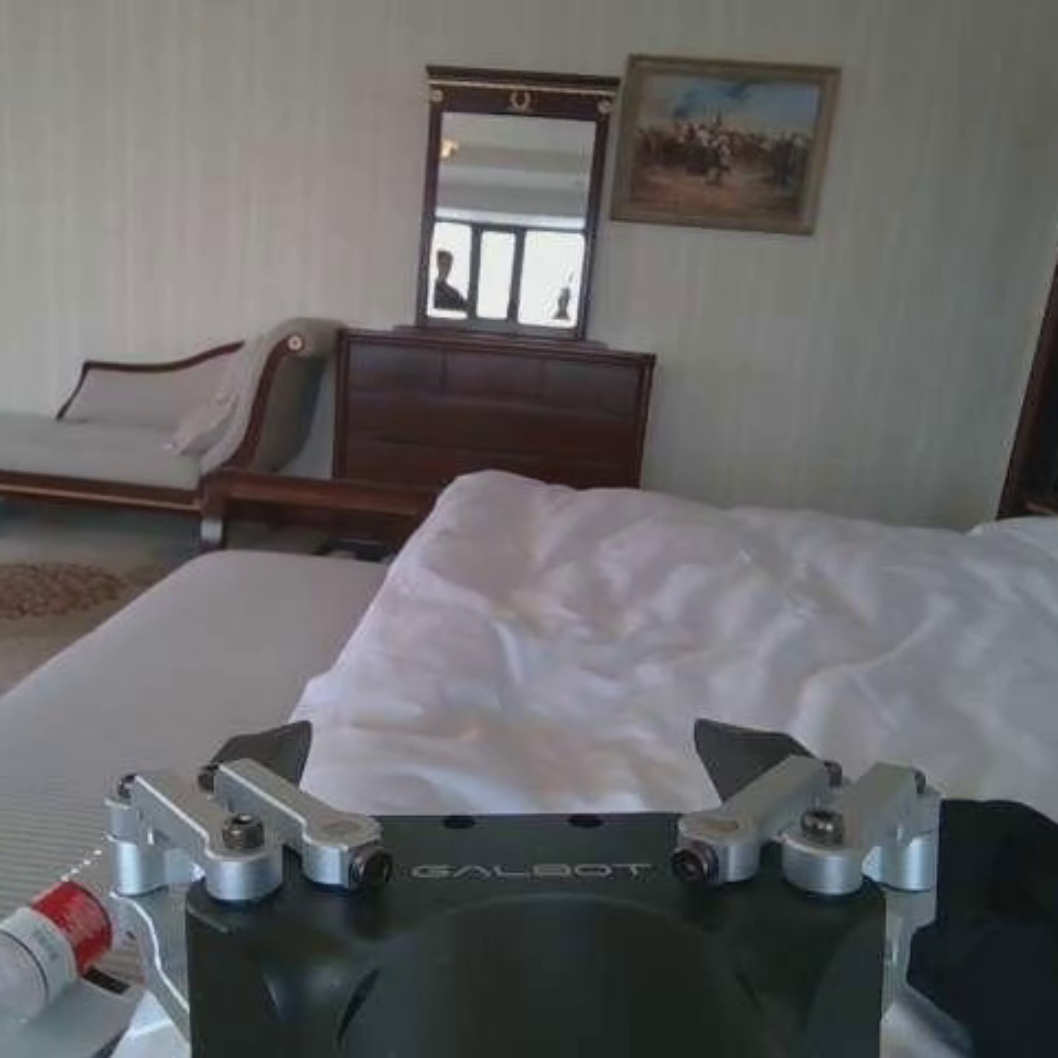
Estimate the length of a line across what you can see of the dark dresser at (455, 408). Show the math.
True size ≈ 112.9 cm
Endpoints: (336, 403), (646, 418)
Size in pixels = √((646 − 336)² + (418 − 403)²) = 310 px
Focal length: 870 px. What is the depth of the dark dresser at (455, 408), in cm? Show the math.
Depth = focal length × true size ÷ size in pixels = 870 × 112.9 ÷ 310 = 316.8 cm
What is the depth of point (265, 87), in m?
3.395
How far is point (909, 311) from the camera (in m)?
3.418
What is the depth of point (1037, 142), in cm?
325.0
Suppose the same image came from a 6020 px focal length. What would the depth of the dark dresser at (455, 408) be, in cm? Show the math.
Depth = focal length × true size ÷ size in pixels = 6020 × 112.9 ÷ 310 = 2192.4 cm
